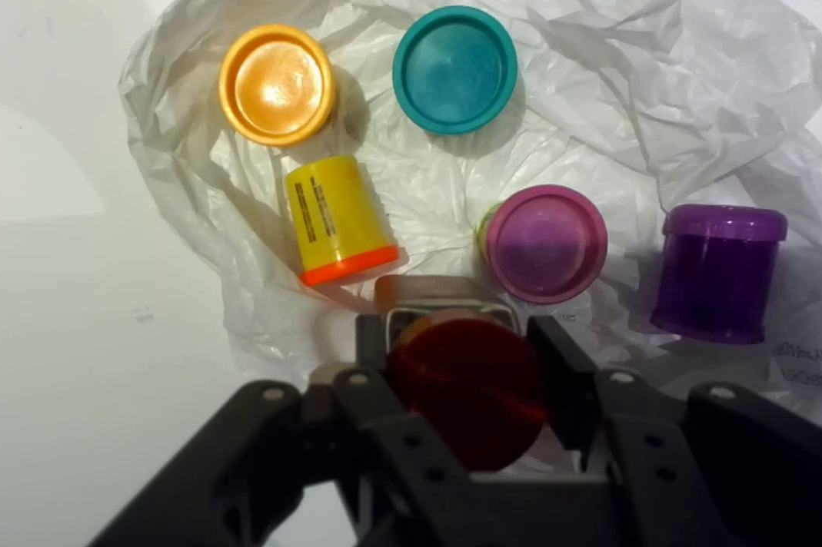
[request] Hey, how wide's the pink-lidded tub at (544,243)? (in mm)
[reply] That'd be about 51 millimeters.
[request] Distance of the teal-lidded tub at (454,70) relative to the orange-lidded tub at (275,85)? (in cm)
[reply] Straight line: 7.7 centimeters.
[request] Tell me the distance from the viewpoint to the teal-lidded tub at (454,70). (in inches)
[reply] Roughly 9.3 inches from the viewpoint.
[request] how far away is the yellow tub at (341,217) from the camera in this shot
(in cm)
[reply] 26.2 centimeters or so.
